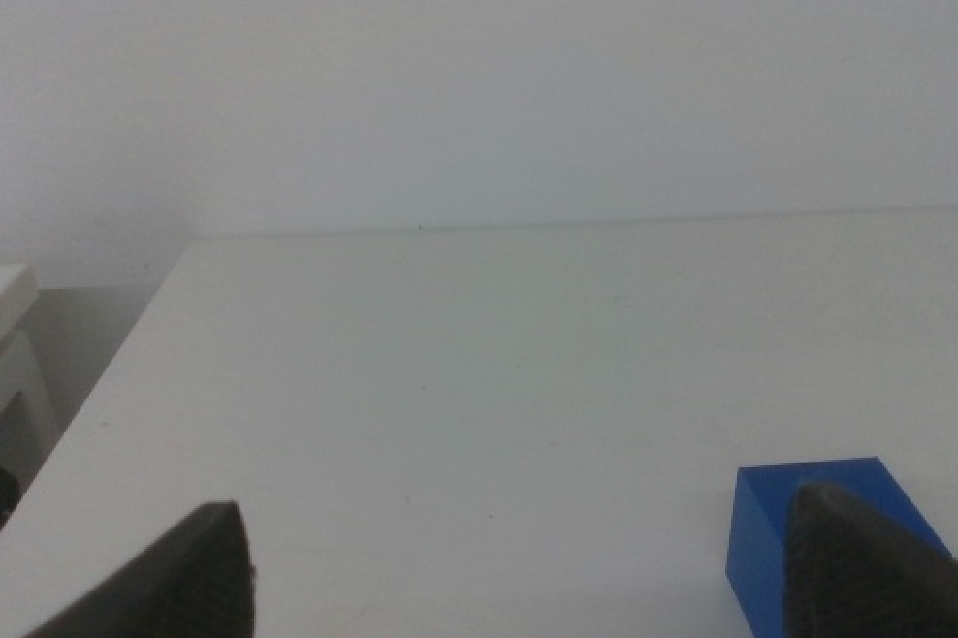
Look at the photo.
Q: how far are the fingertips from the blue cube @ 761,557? 204 mm
